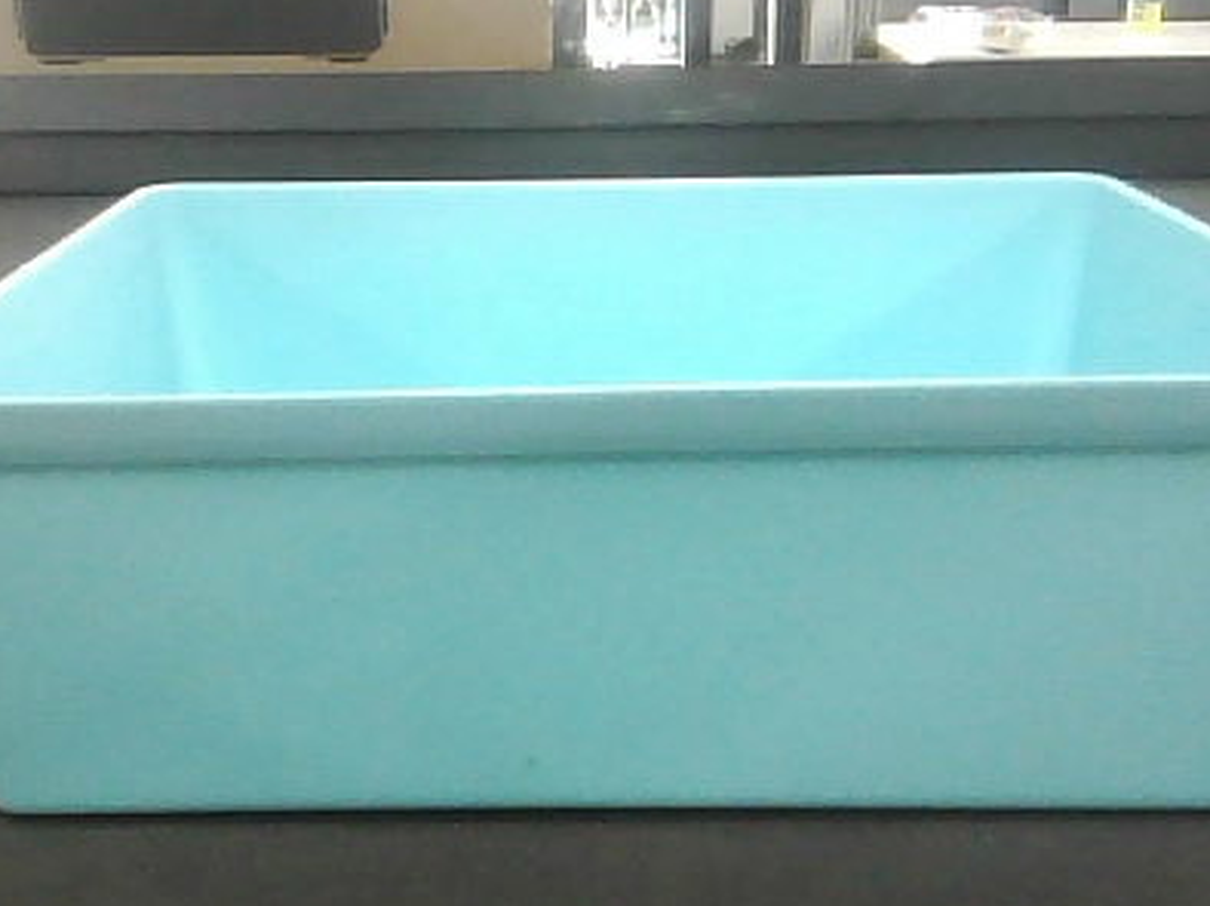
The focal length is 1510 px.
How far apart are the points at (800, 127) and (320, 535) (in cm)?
80.5
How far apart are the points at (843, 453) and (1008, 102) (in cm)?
81.8
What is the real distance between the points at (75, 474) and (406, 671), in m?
0.078
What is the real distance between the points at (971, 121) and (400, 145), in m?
0.387
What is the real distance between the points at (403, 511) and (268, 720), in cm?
5.7
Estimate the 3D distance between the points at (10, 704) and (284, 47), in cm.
82.2
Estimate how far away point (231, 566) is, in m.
0.308
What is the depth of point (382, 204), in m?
0.508
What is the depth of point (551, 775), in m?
0.328
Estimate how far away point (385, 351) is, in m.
0.523
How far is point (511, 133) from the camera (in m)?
1.036
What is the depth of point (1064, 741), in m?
0.321
